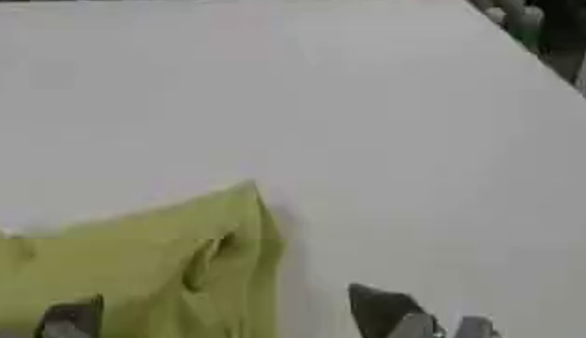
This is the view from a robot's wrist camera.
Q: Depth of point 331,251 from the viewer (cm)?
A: Approx. 33.5 cm
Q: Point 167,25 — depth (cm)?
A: Approx. 58.3 cm
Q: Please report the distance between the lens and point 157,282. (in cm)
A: Approx. 28.1 cm
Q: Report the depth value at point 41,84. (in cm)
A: Approx. 46.5 cm
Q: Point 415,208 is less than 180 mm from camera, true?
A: No
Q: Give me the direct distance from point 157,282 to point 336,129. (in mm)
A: Approx. 204 mm
